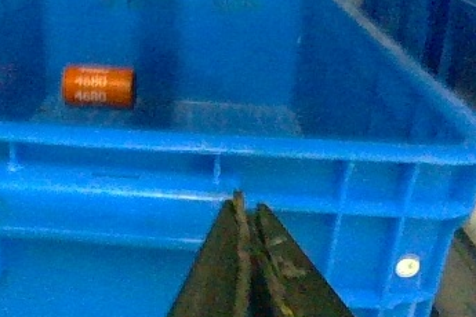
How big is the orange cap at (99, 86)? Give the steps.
Actual size ≈ 8.1 cm
Endpoints: (61, 85), (134, 88)
Apparent size = √((134 - 61)² + (88 - 85)²) = 73 px
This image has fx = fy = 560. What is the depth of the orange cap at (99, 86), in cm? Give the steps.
Distance = focal length × actual size / apparent size = 560 × 8.1 / 73 = 62.1 cm
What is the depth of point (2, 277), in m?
0.254
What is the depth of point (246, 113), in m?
0.642
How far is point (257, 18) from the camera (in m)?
0.625
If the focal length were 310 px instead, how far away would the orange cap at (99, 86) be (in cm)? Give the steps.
Distance = focal length × actual size / apparent size = 310 × 8.1 / 73 = 34.4 cm
